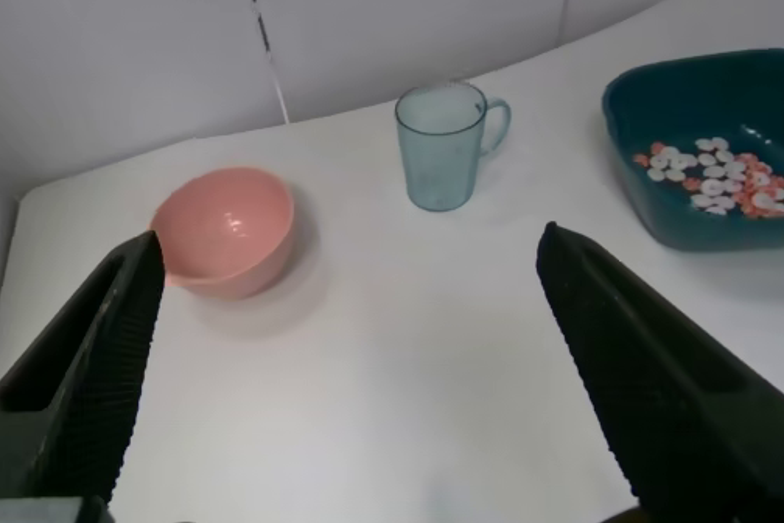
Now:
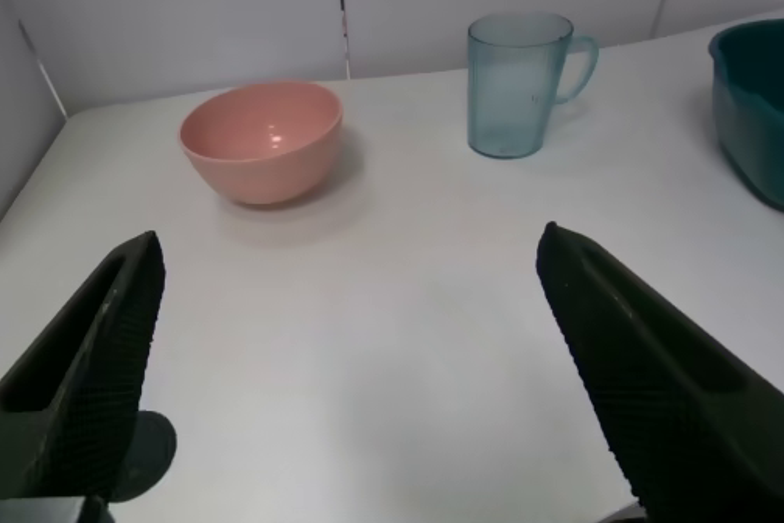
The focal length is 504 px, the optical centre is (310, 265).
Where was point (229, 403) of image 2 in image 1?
[252, 504]
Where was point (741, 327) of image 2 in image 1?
hidden
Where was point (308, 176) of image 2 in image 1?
[275, 268]
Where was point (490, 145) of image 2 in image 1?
[428, 198]
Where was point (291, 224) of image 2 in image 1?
[267, 309]
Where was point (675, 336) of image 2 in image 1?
on the gripper
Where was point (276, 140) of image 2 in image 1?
[235, 225]
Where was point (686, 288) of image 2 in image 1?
hidden
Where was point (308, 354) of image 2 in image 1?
[308, 445]
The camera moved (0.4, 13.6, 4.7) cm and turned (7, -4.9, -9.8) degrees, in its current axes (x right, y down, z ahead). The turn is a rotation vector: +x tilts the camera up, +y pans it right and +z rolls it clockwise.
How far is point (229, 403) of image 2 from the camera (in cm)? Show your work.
In image 1: (252, 504)
Lens distortion: small
With the camera's turn undone = (252, 504) rotated by (-7, 4.9, 9.8) degrees = (245, 570)
Parallax in y = 570 - 403 = 167 px
Pixels from centre = 570 - 265 = 305 px
Depth = (focal length * move down - pixels from centre * move ahead) / parallax = (504 * 13.6 - 305 * 4.7) / 167 = (6854.4 - 1433.5) / 167 = 5420.9 / 167 = 32.5 cm
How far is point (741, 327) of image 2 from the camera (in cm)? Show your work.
In image 1: hidden, so can't triangulate
Depth by eye ≈ 30.9 cm
